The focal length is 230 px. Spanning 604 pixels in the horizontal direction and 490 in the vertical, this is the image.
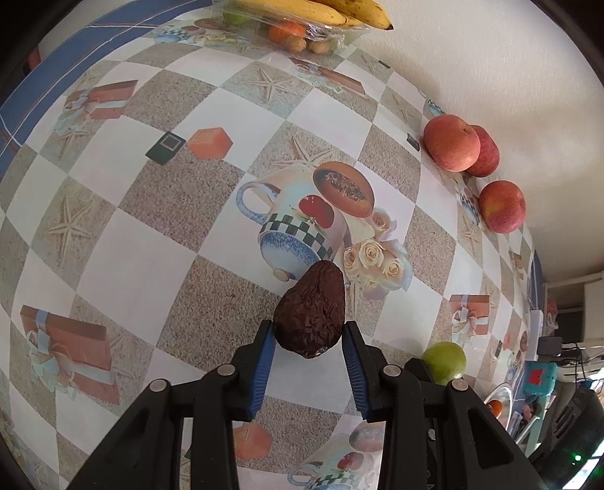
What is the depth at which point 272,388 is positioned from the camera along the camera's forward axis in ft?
0.411

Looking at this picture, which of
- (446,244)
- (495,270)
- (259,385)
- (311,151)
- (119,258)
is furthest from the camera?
(495,270)

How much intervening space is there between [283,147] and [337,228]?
0.070 meters

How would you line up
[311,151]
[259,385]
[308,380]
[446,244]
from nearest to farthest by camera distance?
1. [259,385]
2. [308,380]
3. [311,151]
4. [446,244]

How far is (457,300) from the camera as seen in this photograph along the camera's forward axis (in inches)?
7.62

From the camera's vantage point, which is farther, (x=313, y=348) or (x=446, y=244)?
(x=446, y=244)

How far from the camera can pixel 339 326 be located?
4.51 inches

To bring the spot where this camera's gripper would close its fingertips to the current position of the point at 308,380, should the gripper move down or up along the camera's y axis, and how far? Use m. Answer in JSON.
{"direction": "down", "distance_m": 0.038}

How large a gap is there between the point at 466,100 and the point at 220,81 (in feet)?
1.158

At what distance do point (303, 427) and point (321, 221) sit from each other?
0.460 ft

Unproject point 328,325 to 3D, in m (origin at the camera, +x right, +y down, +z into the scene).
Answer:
(0.011, 0.030, 0.111)

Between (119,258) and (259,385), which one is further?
(119,258)

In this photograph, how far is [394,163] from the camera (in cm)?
18.5

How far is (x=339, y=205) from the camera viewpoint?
0.158 metres

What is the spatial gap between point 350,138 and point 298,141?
0.160ft

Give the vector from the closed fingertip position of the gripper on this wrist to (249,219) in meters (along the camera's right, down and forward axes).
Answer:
(-0.033, -0.062, 0.005)

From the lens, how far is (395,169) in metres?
0.183

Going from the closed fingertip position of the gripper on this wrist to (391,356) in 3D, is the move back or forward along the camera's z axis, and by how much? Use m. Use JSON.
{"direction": "forward", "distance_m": 0.029}

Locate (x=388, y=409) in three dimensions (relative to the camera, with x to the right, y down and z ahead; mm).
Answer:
(27, 47, 62)

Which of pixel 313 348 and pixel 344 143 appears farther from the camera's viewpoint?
pixel 344 143

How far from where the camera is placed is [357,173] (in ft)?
0.550

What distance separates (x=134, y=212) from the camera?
10.9 cm

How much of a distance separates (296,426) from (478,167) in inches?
13.99

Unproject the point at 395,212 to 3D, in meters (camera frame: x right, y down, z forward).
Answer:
(0.073, -0.043, 0.176)

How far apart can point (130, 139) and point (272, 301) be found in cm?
15.2

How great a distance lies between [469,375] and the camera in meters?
0.199

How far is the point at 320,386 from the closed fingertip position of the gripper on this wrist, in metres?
0.046
